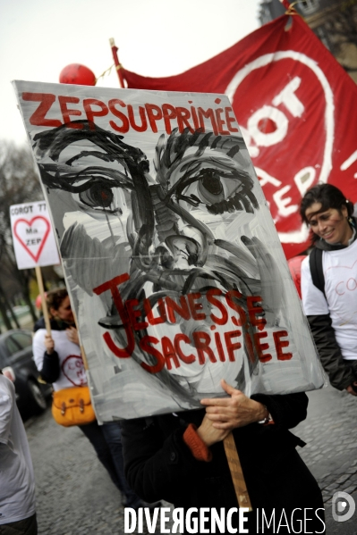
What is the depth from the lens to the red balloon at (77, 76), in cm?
393.5
